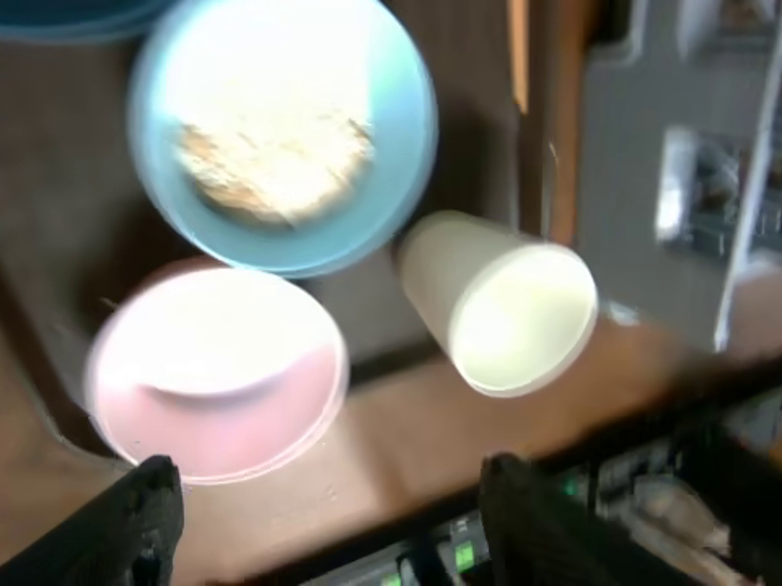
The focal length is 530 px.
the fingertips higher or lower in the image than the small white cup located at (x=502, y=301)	lower
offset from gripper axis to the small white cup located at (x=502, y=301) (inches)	right: 3.6 and down: 2.0
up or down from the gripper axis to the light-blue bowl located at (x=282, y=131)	up
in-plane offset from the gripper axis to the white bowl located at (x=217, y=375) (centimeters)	left: 6.1 and down: 10.0
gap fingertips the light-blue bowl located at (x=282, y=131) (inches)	7.2
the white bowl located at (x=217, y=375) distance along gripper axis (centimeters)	17.6
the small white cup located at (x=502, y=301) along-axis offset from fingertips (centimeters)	17.3
